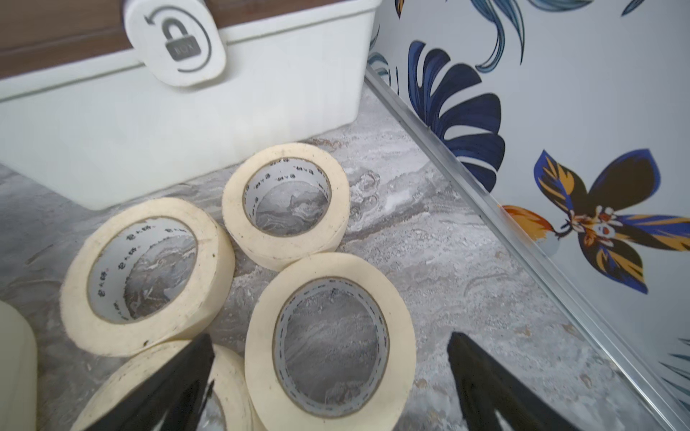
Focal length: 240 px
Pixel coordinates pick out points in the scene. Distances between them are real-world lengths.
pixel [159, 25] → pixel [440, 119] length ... 13.2 inches
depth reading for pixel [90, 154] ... 7.7 inches
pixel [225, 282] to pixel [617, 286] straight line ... 14.3 inches
